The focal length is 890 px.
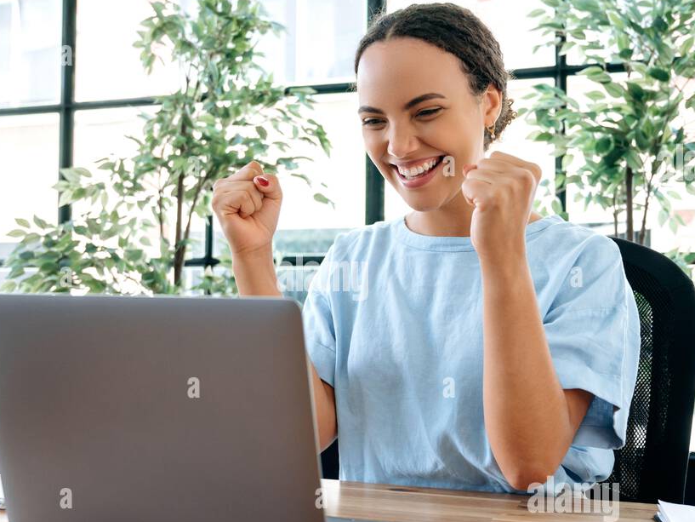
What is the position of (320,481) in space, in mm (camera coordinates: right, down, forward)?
(-19, 158, 632)

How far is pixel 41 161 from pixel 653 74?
243cm

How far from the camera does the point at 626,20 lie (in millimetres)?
2266

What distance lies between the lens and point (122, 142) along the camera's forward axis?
3.47 metres

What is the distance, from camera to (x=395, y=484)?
1302mm

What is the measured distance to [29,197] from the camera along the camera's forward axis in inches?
143

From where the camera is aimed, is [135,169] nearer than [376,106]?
No

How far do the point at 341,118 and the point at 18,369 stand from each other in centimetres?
248

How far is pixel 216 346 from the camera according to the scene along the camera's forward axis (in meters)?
0.67

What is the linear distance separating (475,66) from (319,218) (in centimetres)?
177

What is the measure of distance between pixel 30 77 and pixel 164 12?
950 mm

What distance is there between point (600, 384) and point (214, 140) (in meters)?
1.76

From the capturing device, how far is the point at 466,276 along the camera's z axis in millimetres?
1442

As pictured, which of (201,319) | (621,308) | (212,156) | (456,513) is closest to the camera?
(201,319)

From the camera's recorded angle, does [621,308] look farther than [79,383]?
Yes

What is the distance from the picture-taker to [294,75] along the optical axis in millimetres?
3256

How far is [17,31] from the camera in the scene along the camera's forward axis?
12.2 feet

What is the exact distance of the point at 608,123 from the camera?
2402 mm

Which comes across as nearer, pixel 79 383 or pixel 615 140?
pixel 79 383

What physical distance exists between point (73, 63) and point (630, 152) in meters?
2.30

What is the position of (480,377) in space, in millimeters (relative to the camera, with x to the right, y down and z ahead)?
(197, 174, 1325)

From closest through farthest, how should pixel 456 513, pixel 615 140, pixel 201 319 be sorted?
pixel 201 319, pixel 456 513, pixel 615 140

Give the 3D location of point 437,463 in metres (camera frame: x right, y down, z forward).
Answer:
(0.14, 0.30, 1.33)
